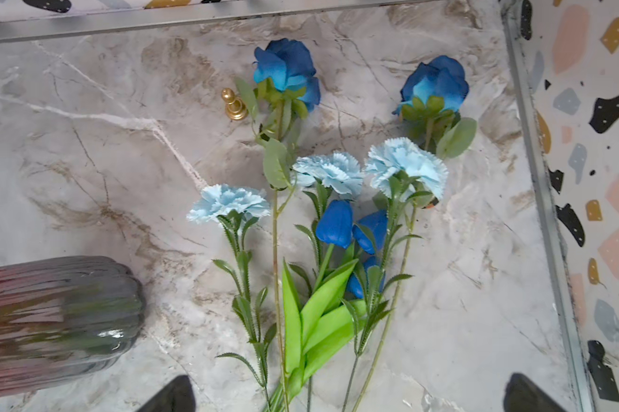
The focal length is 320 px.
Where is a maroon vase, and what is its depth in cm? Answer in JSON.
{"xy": [18, 321], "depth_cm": 21.2}
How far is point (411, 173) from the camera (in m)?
0.273
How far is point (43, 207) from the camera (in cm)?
33.8
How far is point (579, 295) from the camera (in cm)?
36.1
